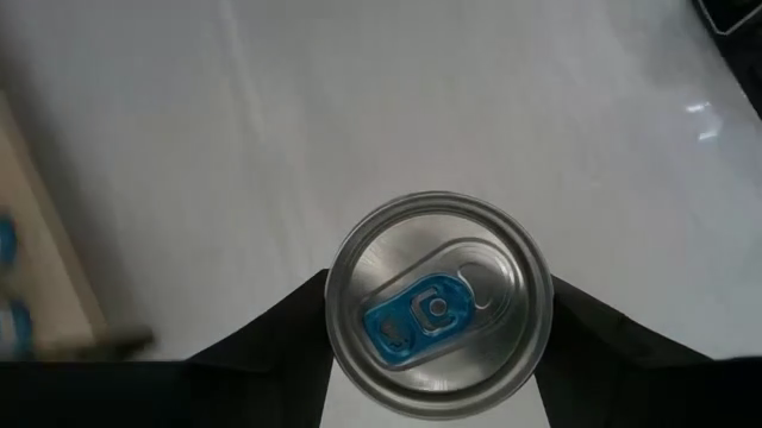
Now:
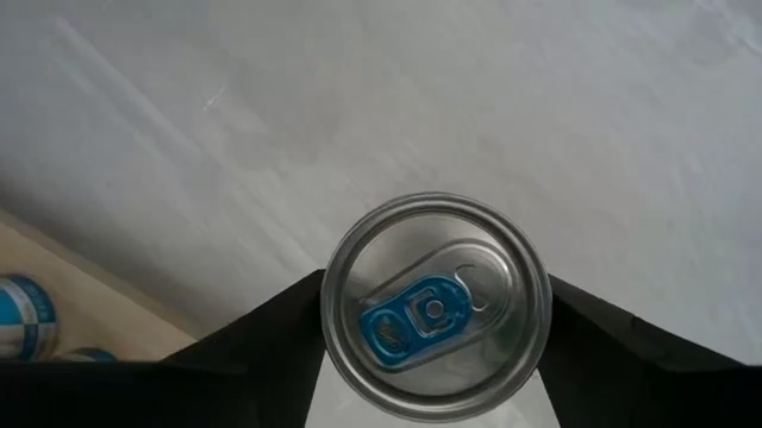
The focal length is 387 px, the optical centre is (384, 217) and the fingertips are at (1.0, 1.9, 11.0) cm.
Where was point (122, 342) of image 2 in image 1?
[42, 303]
